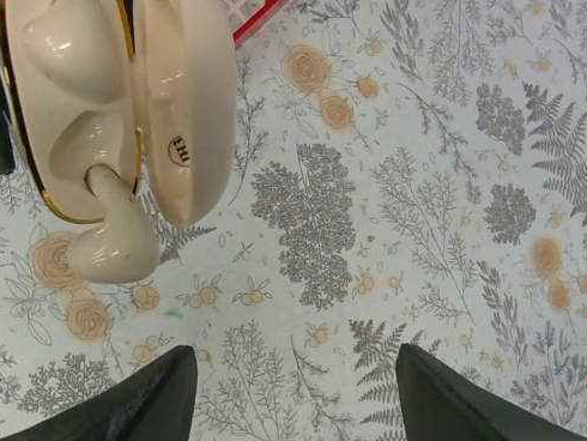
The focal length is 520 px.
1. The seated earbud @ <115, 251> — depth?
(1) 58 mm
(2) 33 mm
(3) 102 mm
3
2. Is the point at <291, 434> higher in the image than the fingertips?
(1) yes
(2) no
2
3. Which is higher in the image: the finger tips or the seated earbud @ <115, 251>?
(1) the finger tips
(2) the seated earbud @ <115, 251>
2
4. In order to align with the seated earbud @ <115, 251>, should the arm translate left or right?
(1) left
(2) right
1
